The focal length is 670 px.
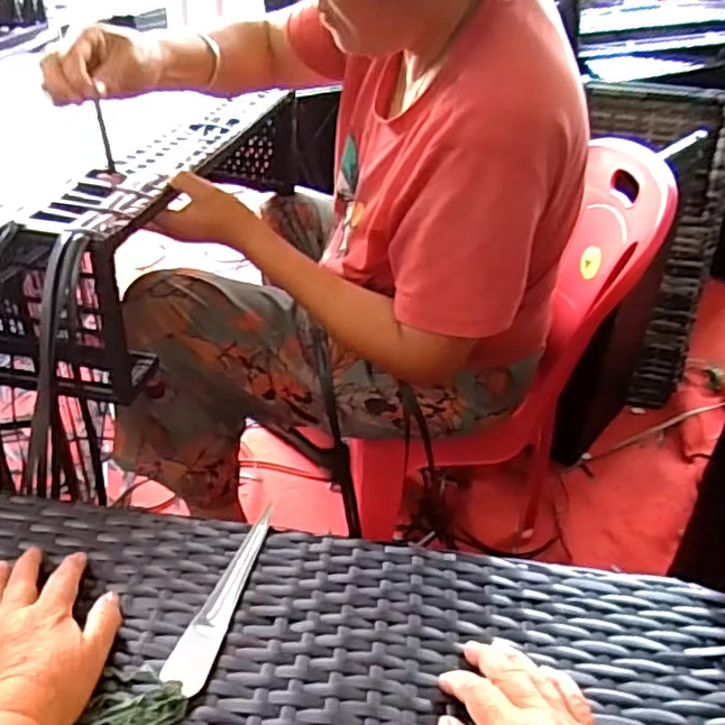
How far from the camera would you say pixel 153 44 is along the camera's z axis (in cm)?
69.5

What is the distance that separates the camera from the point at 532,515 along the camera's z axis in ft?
3.816

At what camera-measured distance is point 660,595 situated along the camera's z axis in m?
0.516

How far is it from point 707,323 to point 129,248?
1.637 metres

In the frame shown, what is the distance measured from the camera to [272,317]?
0.850m

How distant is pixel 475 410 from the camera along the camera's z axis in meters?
0.844

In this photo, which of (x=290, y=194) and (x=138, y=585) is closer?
(x=138, y=585)

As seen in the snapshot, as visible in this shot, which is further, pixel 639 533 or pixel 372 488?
pixel 639 533

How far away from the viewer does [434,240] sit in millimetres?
646

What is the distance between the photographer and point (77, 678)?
1.362 ft

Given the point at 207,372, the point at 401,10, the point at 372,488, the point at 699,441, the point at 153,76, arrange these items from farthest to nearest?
1. the point at 699,441
2. the point at 372,488
3. the point at 207,372
4. the point at 153,76
5. the point at 401,10

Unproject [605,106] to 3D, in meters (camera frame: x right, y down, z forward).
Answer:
(0.508, -0.537, 1.412)

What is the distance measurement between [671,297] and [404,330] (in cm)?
95.0

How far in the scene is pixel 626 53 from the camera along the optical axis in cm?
192.5

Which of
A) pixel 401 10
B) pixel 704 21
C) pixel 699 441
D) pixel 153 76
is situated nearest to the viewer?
pixel 401 10

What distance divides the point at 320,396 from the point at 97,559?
37.5cm

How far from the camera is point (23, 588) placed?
0.464 metres

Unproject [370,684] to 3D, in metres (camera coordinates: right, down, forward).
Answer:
(0.006, 0.213, 0.446)

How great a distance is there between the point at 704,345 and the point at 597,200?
96.2 cm

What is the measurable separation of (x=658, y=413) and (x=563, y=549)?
1.526 feet

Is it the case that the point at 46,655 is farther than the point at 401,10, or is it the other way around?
the point at 401,10

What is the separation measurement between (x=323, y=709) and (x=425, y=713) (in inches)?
2.58

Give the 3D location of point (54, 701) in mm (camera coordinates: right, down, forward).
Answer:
(-181, 200, 397)
